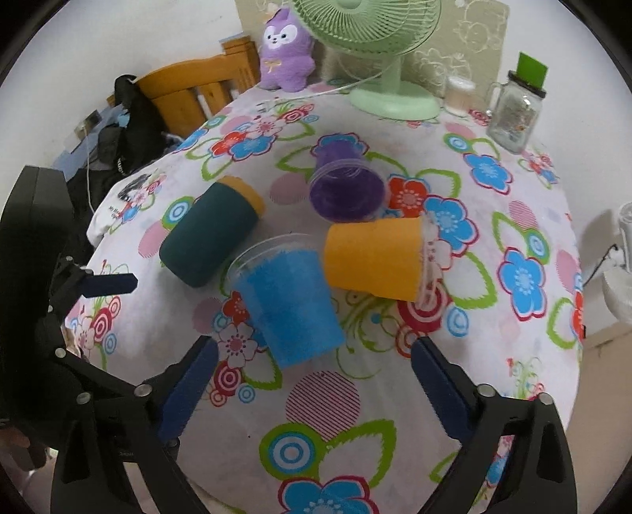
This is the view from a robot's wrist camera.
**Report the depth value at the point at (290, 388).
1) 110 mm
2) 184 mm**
2

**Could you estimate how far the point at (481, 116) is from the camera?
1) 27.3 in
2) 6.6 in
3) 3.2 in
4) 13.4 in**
4

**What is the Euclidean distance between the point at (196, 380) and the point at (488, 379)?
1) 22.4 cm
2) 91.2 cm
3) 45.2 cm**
1

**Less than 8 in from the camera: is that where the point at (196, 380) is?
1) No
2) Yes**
2

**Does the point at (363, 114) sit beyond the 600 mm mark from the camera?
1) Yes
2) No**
2

